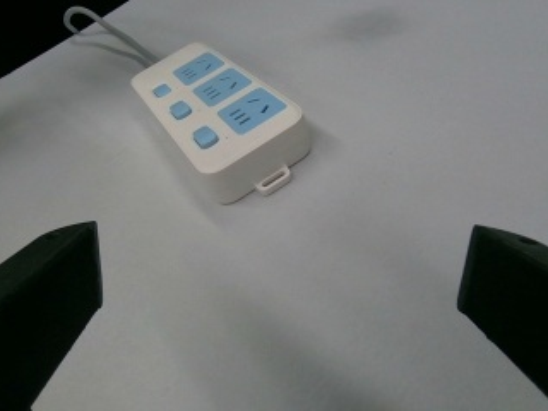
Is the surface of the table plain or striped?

Plain

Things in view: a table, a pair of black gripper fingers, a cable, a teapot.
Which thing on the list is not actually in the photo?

Teapot

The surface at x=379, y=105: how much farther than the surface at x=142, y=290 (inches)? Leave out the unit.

1.9

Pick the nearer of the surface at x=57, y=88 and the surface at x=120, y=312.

surface at x=120, y=312

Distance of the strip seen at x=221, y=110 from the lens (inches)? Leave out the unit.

9.2

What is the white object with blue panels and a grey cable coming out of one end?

It is a power strip.

